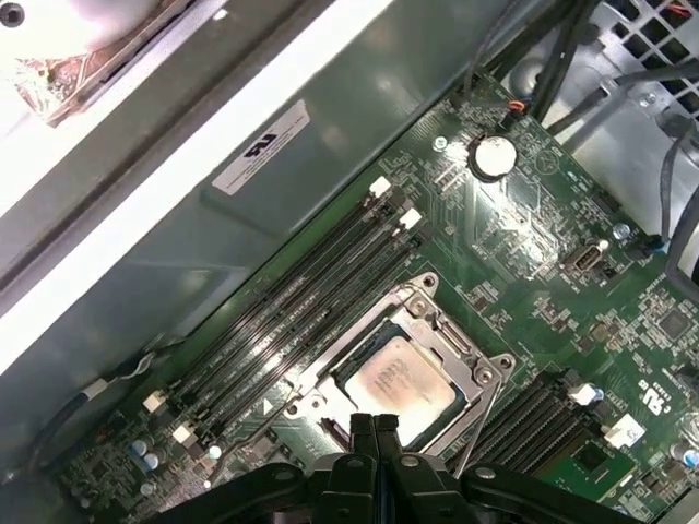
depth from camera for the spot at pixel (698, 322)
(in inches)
8.4 in
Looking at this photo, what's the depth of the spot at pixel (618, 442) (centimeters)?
19.3 cm
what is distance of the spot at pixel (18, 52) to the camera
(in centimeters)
23.9 cm
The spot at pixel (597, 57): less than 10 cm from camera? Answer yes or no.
No
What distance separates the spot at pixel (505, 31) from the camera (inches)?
8.4 in
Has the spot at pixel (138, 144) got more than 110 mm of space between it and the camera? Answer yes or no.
No
